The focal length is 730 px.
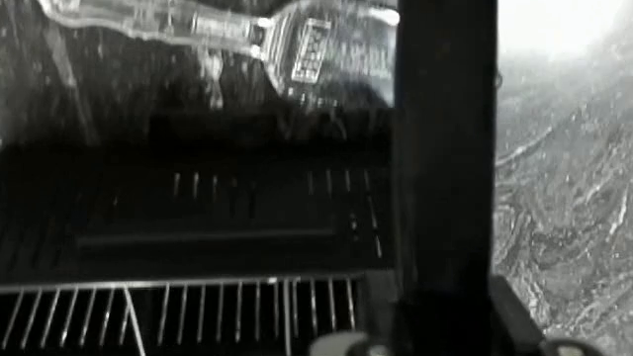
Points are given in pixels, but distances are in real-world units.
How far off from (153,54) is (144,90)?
0.022m

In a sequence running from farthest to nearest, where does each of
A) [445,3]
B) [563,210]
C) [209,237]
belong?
[563,210] → [209,237] → [445,3]

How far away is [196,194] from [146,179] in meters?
0.032

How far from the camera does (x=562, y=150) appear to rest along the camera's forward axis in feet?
1.408

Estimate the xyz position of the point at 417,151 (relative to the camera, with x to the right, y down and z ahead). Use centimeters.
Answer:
(2.1, -0.5, 15.1)

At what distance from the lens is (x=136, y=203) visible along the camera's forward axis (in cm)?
36.6

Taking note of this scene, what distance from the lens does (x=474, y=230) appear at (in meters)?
0.153

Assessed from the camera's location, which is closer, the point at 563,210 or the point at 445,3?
the point at 445,3

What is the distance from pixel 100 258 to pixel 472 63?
0.232 m

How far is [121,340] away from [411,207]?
249 mm

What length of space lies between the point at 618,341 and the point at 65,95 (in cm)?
41.7

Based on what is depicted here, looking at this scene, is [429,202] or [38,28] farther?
[38,28]

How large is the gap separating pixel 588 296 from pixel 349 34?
262 millimetres

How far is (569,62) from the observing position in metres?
0.396

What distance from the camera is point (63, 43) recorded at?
1.219 feet

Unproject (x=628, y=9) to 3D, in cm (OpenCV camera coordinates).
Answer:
(15.7, -8.4, 38.0)

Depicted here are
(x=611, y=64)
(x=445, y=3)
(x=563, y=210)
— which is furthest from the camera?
(x=563, y=210)

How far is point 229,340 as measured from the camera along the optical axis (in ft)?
1.189

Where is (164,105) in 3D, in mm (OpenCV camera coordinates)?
(-82, -39, 395)

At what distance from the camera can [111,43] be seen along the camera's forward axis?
1.224 feet

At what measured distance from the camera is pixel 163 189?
0.376m

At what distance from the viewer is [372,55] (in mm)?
386
